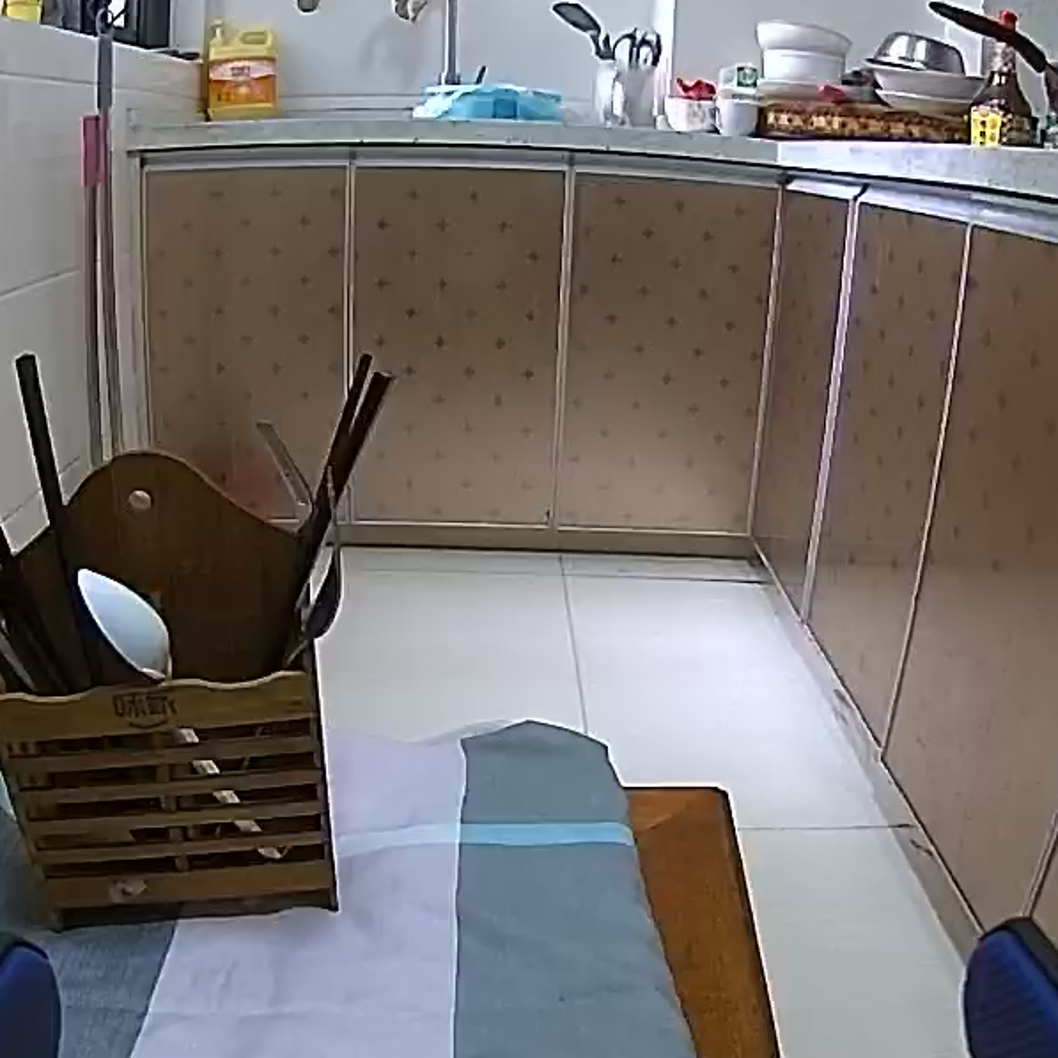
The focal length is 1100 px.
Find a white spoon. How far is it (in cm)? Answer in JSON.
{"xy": [124, 621], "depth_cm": 39.9}
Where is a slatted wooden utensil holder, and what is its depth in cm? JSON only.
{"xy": [163, 785], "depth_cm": 43.3}
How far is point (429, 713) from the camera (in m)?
1.482
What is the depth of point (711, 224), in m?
1.783
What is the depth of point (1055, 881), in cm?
86.7
